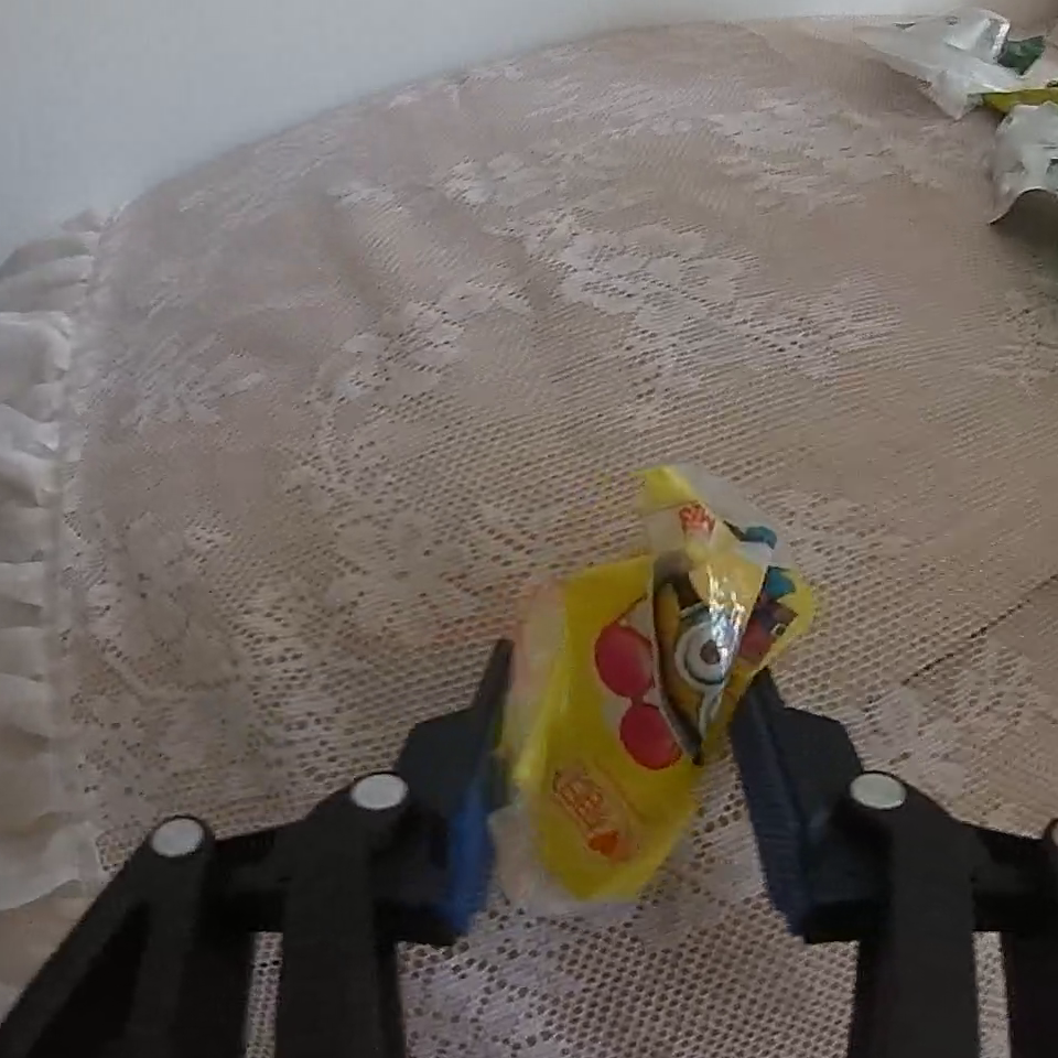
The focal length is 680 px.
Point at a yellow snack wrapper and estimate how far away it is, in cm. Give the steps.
Position in the image: (638, 656)
Edges: (516, 633), (720, 754)
Size in the image = √((720 - 516)² + (754 - 633)²) = 237 px
True size ≈ 3.6 cm
Distance = focal length · true size / size in the image = 680 · 3.6 / 237 = 10.3 cm
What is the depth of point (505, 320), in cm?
17.3
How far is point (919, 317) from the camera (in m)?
0.178
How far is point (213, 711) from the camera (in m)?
0.123
